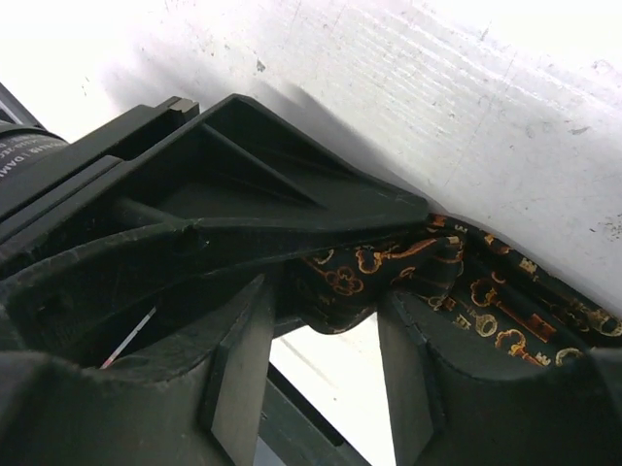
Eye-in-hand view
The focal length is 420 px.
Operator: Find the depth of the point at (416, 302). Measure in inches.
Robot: 4.7 in
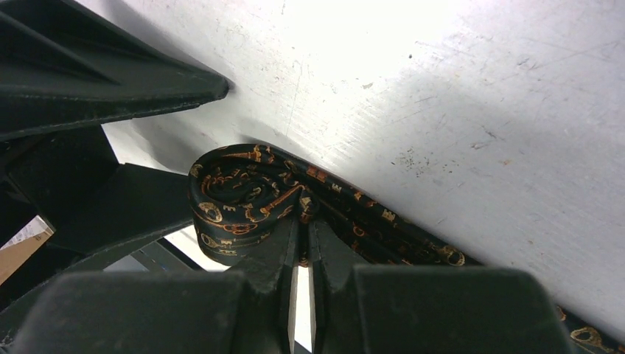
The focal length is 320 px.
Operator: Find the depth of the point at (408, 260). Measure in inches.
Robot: 5.1 in
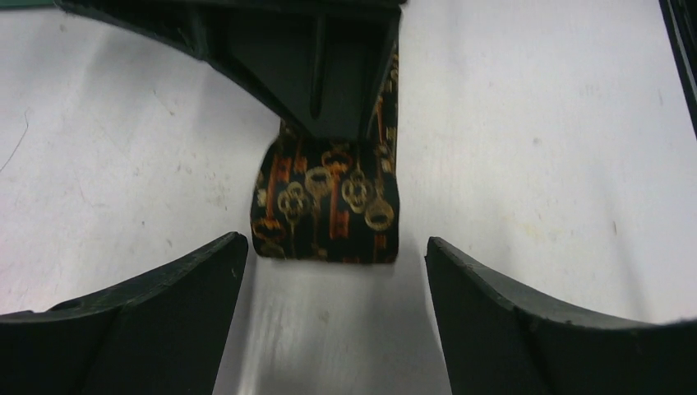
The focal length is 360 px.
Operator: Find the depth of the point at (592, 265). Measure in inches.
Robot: 6.6 in
